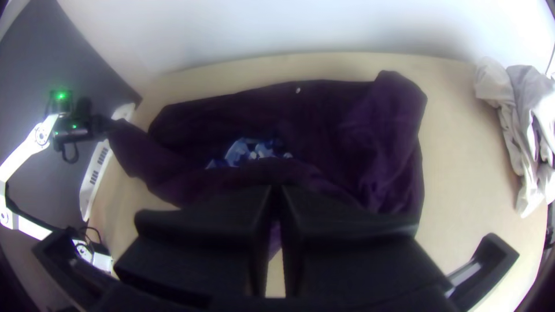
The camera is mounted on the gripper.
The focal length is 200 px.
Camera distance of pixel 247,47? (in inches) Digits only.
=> 24.2
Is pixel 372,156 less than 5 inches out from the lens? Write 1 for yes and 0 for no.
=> 0
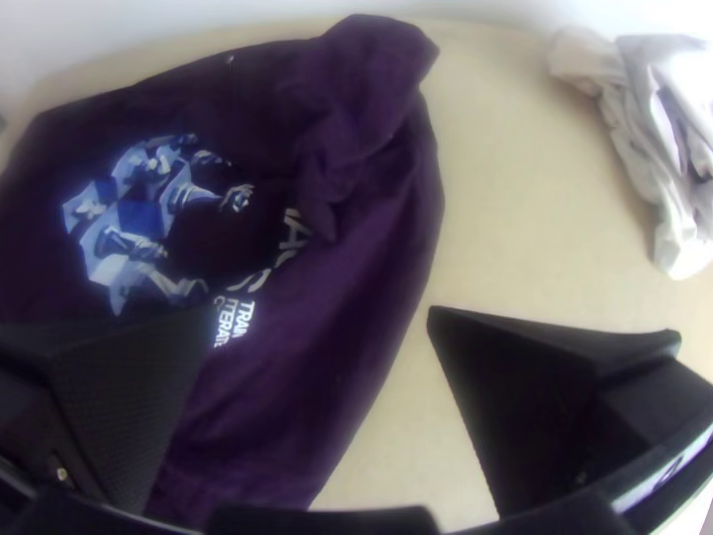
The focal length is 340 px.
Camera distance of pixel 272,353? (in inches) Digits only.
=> 6.6
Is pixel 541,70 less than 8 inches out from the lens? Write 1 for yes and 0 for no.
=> 0
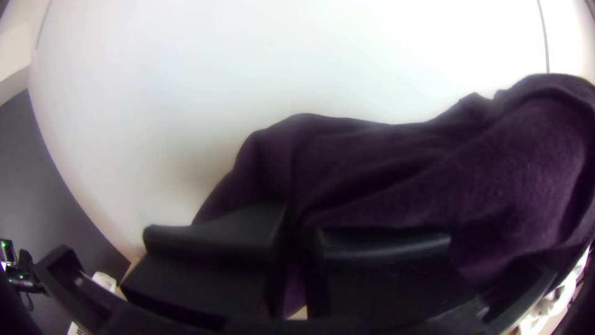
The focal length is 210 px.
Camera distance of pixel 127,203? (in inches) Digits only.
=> 23.5
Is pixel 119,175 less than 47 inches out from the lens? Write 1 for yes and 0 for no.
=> 1
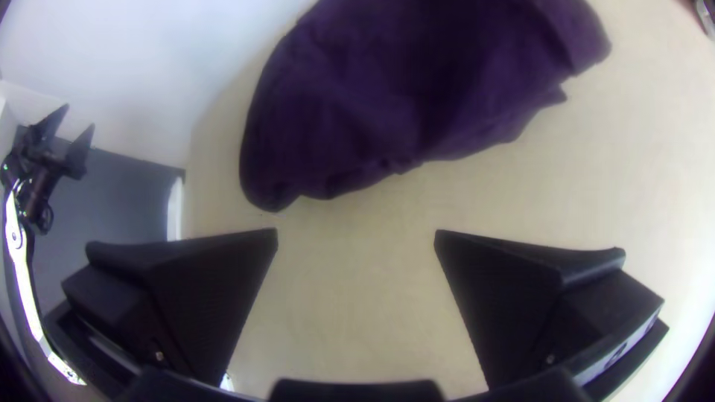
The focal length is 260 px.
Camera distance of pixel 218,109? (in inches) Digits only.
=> 22.0
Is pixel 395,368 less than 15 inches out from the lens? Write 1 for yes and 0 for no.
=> 1
